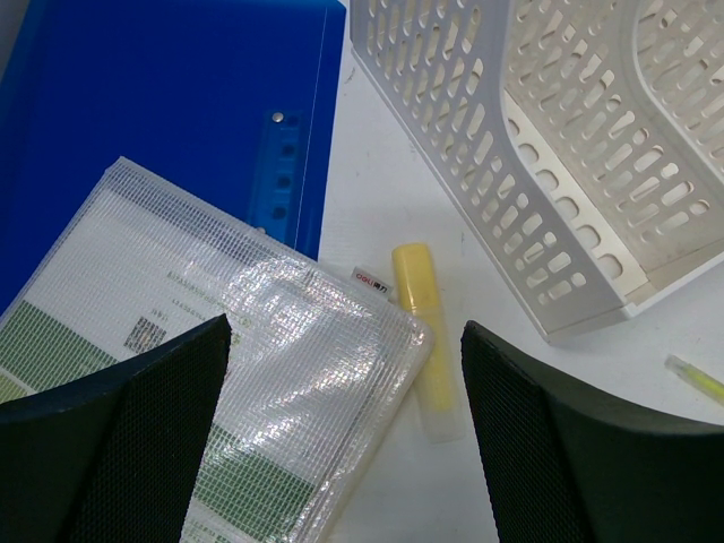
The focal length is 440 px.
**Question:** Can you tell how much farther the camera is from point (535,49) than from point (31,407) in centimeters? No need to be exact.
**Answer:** My estimate is 21 centimeters.

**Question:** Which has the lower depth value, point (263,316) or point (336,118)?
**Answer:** Point (263,316).

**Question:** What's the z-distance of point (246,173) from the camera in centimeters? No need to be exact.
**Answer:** About 29 centimeters.

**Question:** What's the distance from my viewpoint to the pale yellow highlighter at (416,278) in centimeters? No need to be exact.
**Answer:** I'd say 27 centimeters.

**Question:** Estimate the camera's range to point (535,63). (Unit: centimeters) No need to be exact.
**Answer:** Roughly 29 centimeters from the viewpoint.

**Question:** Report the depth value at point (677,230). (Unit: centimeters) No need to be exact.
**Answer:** That's 25 centimeters.

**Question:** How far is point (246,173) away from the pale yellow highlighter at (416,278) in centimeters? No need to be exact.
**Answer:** My estimate is 13 centimeters.

